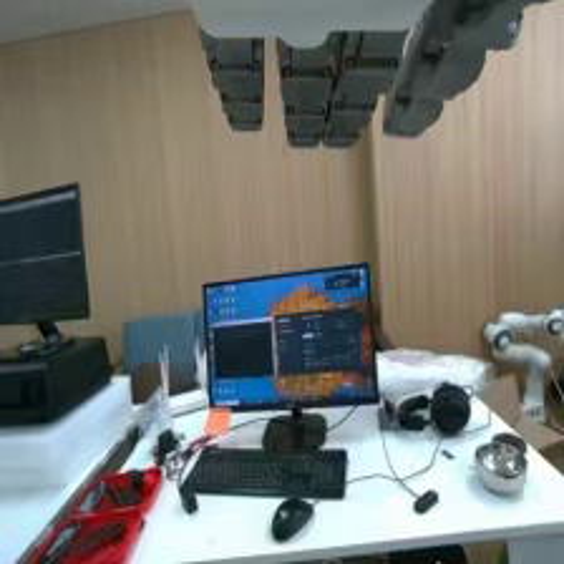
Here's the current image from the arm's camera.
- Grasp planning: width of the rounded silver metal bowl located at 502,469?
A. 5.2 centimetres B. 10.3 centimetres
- B
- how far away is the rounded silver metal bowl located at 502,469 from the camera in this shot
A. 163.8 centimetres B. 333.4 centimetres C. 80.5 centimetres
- C
